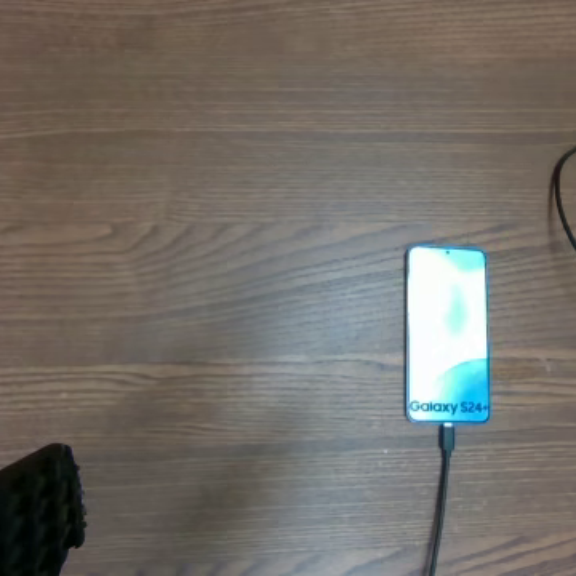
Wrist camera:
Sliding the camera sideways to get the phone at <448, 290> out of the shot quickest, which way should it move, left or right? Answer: left
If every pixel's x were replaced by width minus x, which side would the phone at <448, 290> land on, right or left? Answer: left
